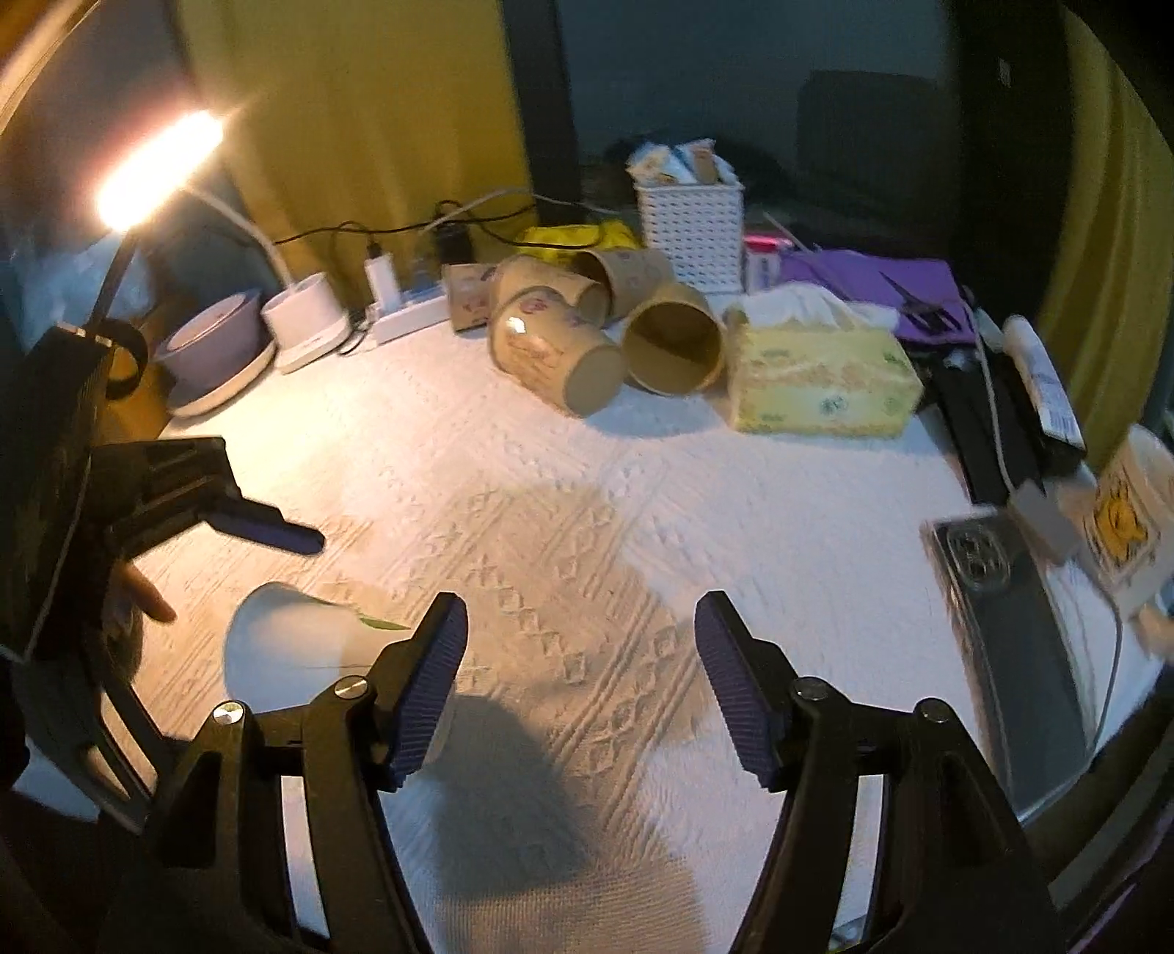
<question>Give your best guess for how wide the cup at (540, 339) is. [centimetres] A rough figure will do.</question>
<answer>6 cm</answer>
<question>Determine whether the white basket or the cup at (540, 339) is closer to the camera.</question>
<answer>the cup</answer>
